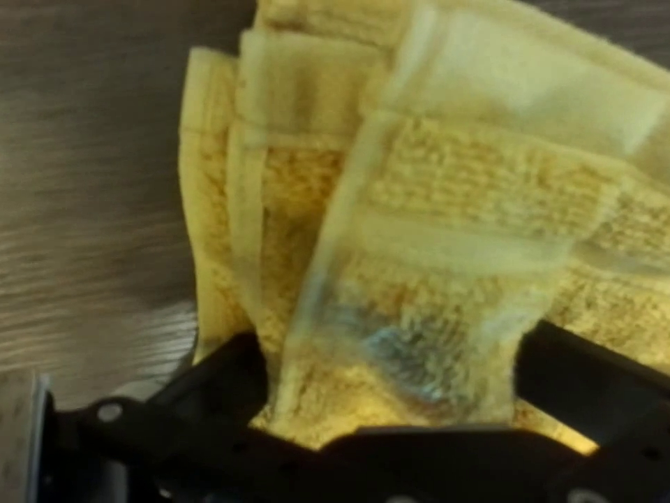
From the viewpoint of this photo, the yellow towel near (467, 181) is 0.118 meters away.
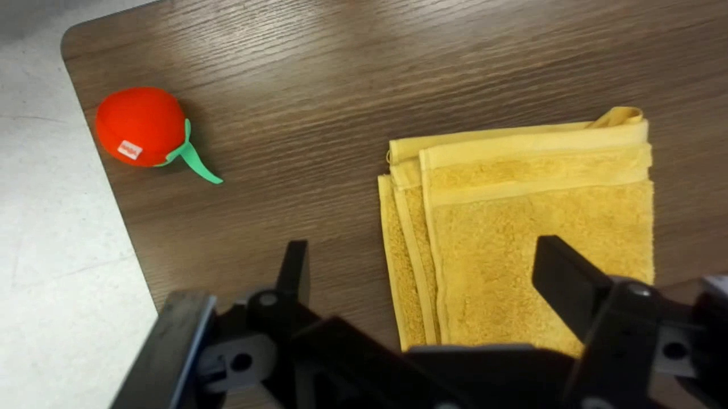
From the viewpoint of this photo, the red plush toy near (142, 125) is 0.249 meters away.
